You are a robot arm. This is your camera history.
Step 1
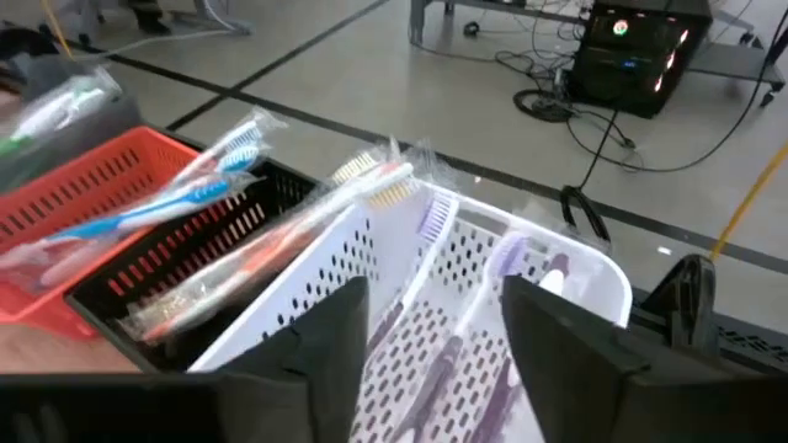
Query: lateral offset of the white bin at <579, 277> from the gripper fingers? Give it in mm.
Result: 84 right
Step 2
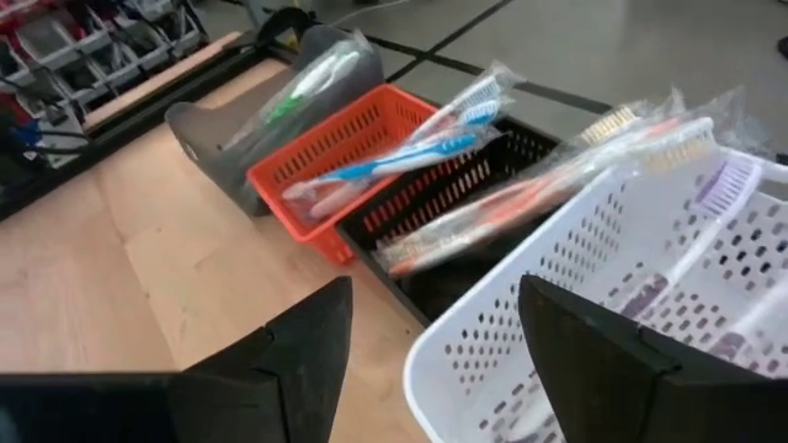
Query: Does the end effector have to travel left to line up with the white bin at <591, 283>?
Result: No.
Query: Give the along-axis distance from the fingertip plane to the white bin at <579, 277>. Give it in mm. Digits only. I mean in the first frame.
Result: 86
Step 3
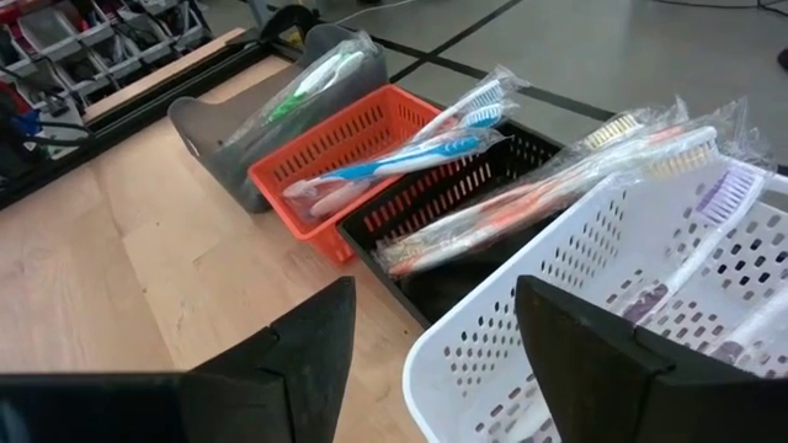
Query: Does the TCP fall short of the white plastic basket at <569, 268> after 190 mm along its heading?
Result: No.
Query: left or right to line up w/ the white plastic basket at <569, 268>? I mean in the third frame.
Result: right
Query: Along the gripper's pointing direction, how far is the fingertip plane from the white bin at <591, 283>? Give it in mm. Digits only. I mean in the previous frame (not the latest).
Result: 122
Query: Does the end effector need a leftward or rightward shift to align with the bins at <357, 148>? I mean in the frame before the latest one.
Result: left
